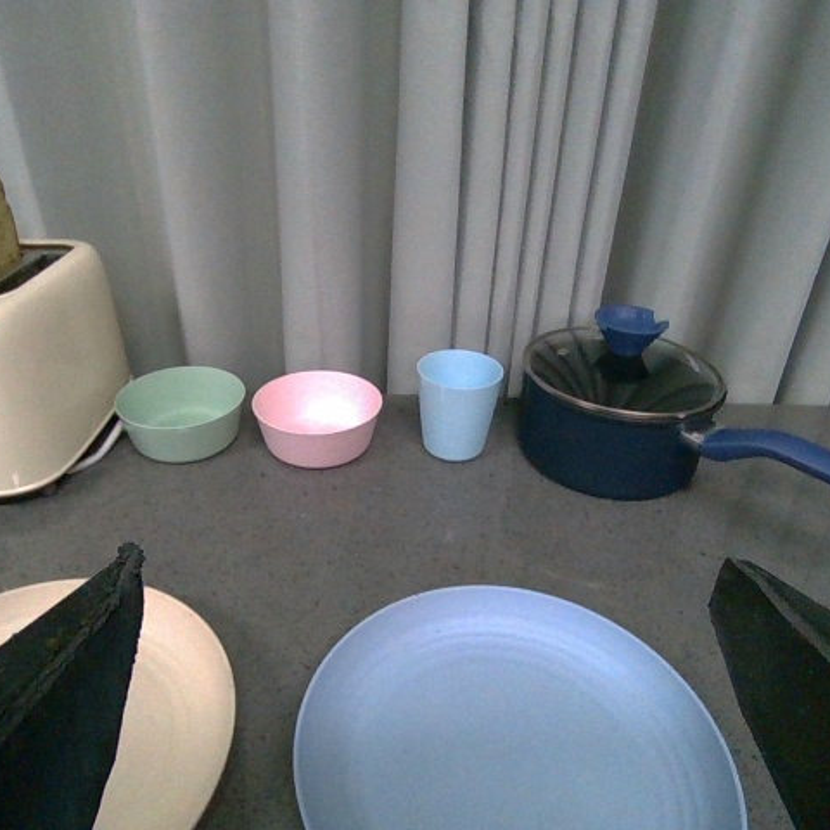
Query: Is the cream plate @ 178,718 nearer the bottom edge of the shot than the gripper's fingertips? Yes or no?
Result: Yes
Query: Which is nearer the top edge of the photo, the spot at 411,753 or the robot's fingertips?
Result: The robot's fingertips
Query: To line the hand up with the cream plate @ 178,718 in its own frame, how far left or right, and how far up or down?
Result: 112mm to the left / 262mm down
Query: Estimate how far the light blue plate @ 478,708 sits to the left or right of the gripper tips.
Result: 57mm to the right
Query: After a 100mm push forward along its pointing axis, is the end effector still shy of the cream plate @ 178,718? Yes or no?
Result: Yes
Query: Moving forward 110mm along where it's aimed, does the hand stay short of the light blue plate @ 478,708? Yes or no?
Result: Yes
